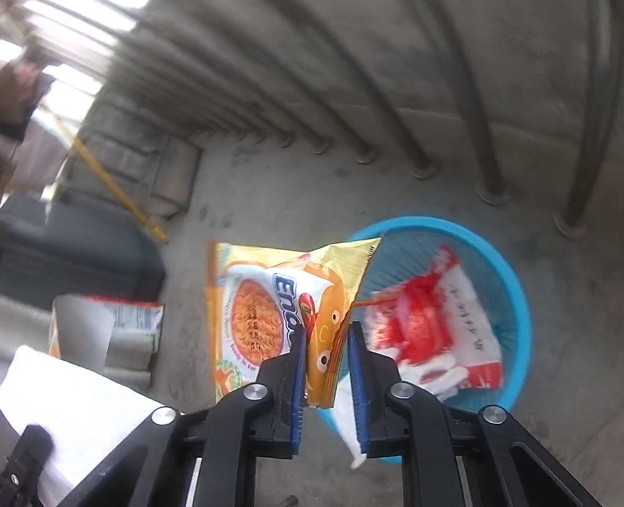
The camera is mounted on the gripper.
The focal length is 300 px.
[request] I need to know which is nearer the camera, the point at (523, 439) or the basket at pixel (512, 282).
[reply] The point at (523, 439), I think.
[request] does the orange noodle packet at pixel (263, 316) sit further than 8cm away from the lens
[reply] Yep.
[request] What's the distance from my viewpoint to the yellow broom handle at pixel (112, 189)?
[reply] About 104.6cm from the camera.
[request] In this picture, how far from the camera is the point at (567, 366)?
[reply] About 29.7cm.
[request] how far away is the point at (137, 151) from the camera in this shot
[reply] Approximately 131.9cm.
[request] Which one is more distant from the lens: the point at (258, 321) or the point at (309, 238)?
[reply] I'd go with the point at (309, 238).
[request] How long would a straight line from the point at (211, 377) to the point at (567, 366) be?
[reply] About 85.9cm, straight-line.
